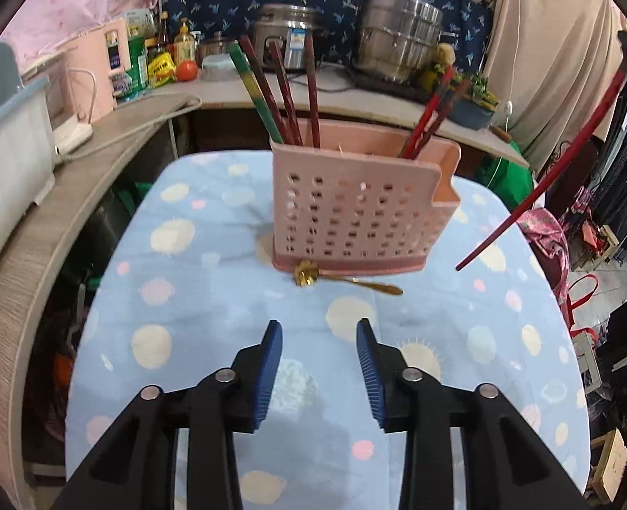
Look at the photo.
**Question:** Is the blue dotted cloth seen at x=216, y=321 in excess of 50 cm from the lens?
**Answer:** No

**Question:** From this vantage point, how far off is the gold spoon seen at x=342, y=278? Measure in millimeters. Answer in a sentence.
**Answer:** The z-distance from the camera to the gold spoon seen at x=342, y=278 is 286 mm.

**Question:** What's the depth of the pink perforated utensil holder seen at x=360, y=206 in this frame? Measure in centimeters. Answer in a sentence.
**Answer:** From the viewpoint of this photo, the pink perforated utensil holder seen at x=360, y=206 is 21.7 cm away.

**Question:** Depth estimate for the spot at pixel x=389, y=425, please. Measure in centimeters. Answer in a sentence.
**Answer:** The camera sees the spot at pixel x=389, y=425 at a depth of 6.4 cm.

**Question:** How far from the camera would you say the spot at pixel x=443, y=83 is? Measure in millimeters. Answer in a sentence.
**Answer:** The spot at pixel x=443, y=83 is at a depth of 186 mm.

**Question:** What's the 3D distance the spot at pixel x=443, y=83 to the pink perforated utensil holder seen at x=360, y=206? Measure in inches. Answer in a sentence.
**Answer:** The distance of the spot at pixel x=443, y=83 from the pink perforated utensil holder seen at x=360, y=206 is about 6.0 in.

